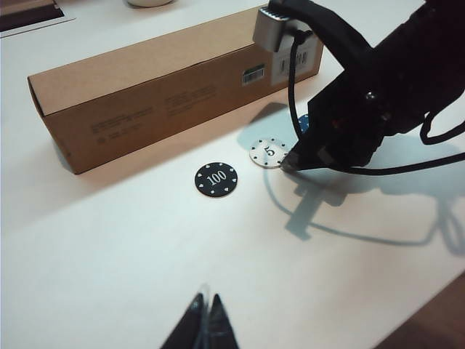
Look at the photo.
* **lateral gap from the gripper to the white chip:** right: 0.036 m
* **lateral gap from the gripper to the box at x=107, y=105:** left: 0.100 m
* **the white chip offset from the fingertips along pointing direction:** 0.223 m
